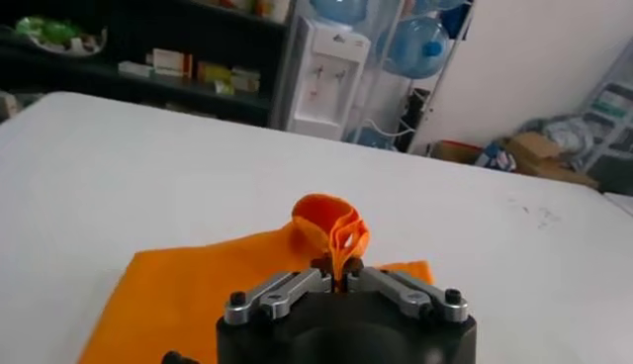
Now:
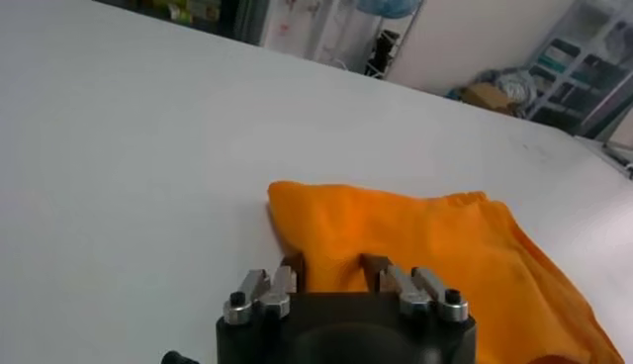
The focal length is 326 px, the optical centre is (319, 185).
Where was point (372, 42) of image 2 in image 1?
[404, 99]
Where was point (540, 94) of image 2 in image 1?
[598, 141]
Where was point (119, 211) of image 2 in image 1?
[62, 278]
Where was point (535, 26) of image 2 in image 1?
[582, 73]
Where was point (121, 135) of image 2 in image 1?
[91, 213]
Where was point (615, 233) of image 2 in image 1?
[615, 311]
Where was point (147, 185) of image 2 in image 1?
[94, 256]
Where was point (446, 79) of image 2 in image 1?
[486, 131]
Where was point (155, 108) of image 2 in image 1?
[130, 189]
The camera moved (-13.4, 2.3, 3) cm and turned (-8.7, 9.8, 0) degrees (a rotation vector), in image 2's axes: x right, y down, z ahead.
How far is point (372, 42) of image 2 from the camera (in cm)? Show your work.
Match in image 1: (404, 99)
Lens distortion: small
Without the rotation = (404, 99) rotated by (8.7, -9.8, 0) degrees = (349, 47)
Parallax in x = 349 - 372 = -23 px
Pixels from centre = 349 - 319 = 30 px
Depth = (focal length * move right - pixels from centre * move ahead) / parallax = (326 * (-13.4) - 30 * 3) / (-23) = (-4368.4 - 90) / (-23) = -4458.4 / (-23) = 193.8 cm
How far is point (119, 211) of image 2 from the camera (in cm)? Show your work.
Match in image 1: (62, 278)
Lens distortion: small
Without the rotation = (62, 278) rotated by (8.7, -9.8, 0) degrees = (-32, 237)
Parallax in x = -32 - 119 = -151 px
Pixels from centre = -32 - 319 = -351 px
Depth = (focal length * move right - pixels from centre * move ahead) / parallax = (326 * (-13.4) - (-351) * 3) / (-151) = (-4368.4 - (-1053)) / (-151) = -3315.4 / (-151) = 22.0 cm
